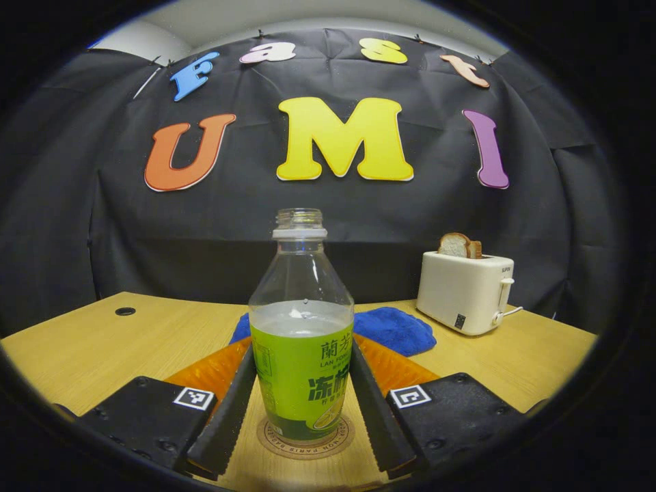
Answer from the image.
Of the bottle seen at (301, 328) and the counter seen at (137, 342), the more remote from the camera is the counter.
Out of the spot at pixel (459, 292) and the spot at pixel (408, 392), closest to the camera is the spot at pixel (408, 392).
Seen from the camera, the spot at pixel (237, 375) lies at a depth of 8.2 cm.
